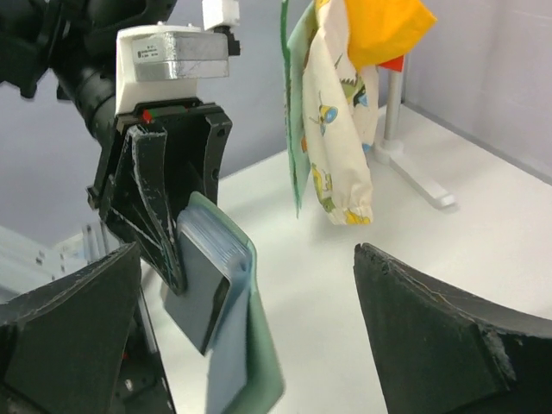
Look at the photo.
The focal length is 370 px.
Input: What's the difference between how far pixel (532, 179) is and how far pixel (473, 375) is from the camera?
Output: 0.608 m
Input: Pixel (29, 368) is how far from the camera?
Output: 0.071 m
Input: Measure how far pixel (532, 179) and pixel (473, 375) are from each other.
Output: 0.737 m
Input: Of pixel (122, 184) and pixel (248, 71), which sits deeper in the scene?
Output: pixel (248, 71)
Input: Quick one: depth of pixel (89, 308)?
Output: 0.097 m
